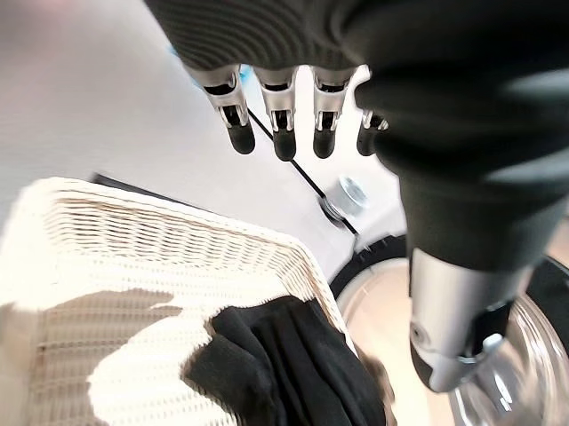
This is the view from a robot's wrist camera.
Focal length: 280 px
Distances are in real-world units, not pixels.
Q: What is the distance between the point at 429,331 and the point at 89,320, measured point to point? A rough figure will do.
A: Around 27 centimeters
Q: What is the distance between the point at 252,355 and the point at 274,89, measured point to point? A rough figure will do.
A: Around 25 centimeters
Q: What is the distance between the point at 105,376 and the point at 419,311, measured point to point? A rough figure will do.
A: Around 26 centimeters
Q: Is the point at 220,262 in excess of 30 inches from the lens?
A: No
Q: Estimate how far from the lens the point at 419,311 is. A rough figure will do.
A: Around 9 centimeters
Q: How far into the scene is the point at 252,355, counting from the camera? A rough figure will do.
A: Around 29 centimeters
